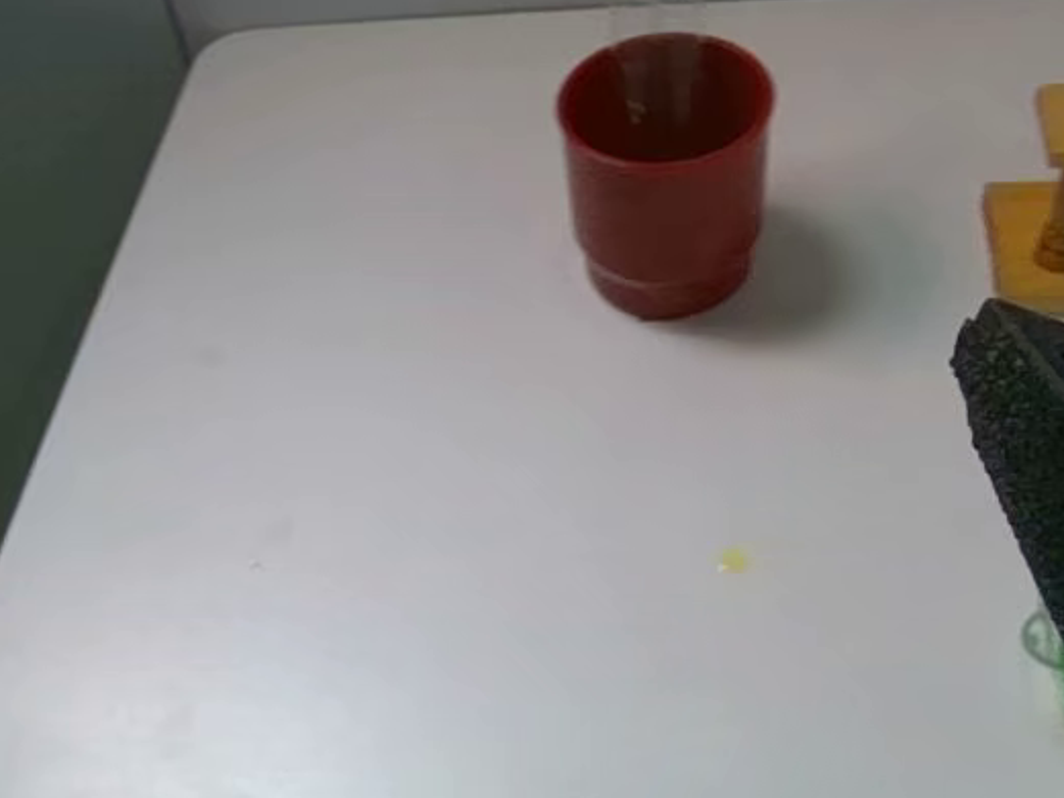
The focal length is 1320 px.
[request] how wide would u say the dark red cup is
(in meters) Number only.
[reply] 0.071
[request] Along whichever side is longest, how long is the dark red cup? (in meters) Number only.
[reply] 0.113
